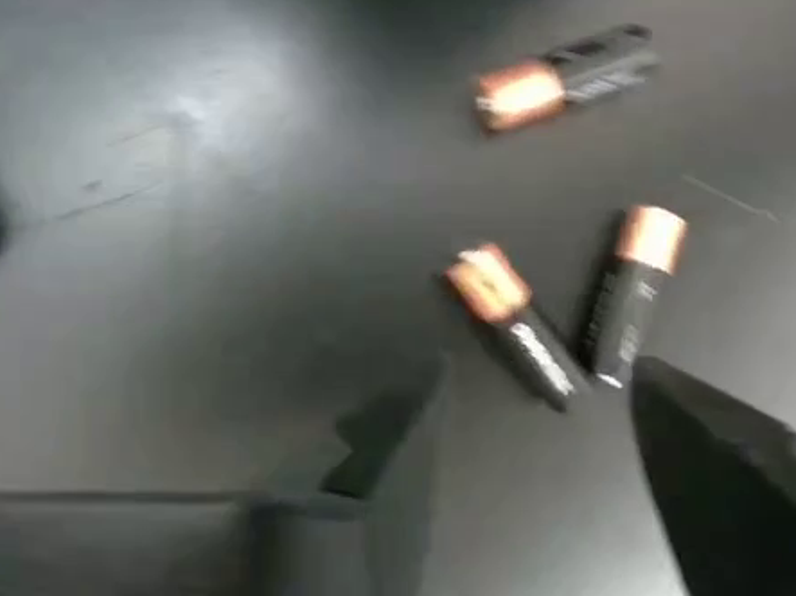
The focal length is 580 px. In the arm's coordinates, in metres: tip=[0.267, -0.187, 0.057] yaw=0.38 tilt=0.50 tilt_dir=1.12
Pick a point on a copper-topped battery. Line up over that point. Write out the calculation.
Copper-topped battery: pixel (653, 234)
Where the gripper would land: (440, 341)
Error right in the image ≈ 0.060 m
Error up in the image ≈ 0.031 m
Image right, in the arm's axes = (cos(yaw), sin(yaw)) = (cos(0.38), sin(0.38)) = (0.929, 0.371)
Image up, in the arm's axes = (-sin(yaw), cos(yaw)) = (-0.371, 0.929)
Move = error right × image right + error up × image up = 0.060 × (0.929, 0.371) + 0.031 × (-0.371, 0.929) = (0.044, 0.051) m
Target = tip + move = (0.267, -0.187) + (0.044, 0.051) = (0.311, -0.136) m
Distance to move = √(0.044² + 0.051²) = 0.067 m
Already lined up (within 0.02 m)? 0.067 ≥ 0.02, so no
